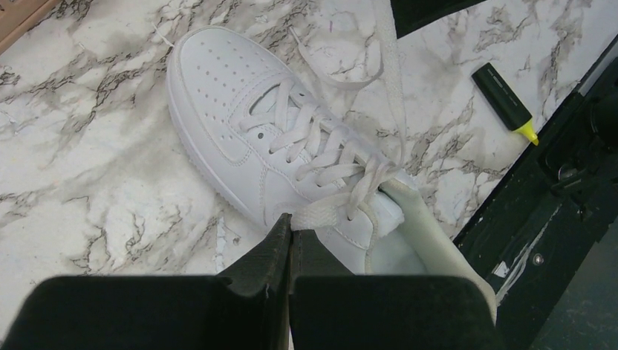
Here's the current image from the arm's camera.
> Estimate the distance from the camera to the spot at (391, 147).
The z-distance from the camera to the spot at (391, 147) is 30.7 centimetres.
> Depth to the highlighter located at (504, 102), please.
The estimated depth of the highlighter located at (504, 102) from the camera is 33.0 centimetres.
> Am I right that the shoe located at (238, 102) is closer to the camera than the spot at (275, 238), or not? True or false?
false
